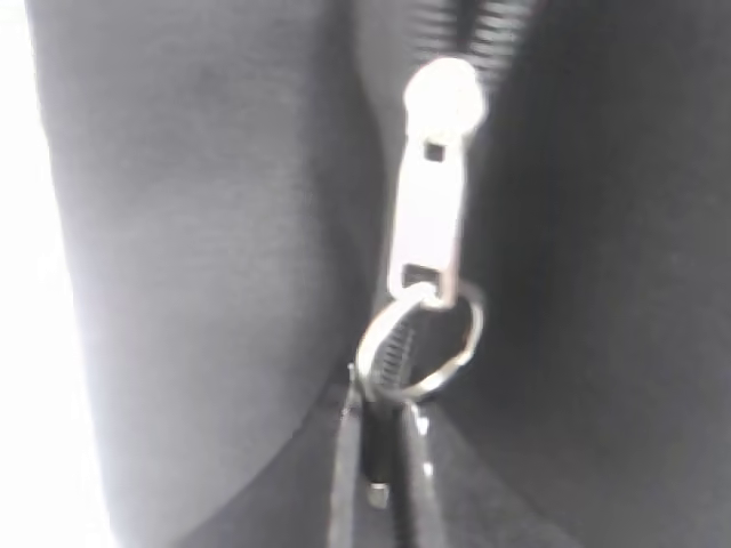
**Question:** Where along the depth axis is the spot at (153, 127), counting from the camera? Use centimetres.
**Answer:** 12.7 cm from the camera.

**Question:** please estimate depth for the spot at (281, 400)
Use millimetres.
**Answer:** I'd say 140 mm.

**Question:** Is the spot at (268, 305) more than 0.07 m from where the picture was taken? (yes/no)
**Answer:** Yes

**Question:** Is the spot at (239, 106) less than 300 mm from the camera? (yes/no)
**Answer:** Yes

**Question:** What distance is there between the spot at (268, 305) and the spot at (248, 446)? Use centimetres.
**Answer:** About 4.0 cm.

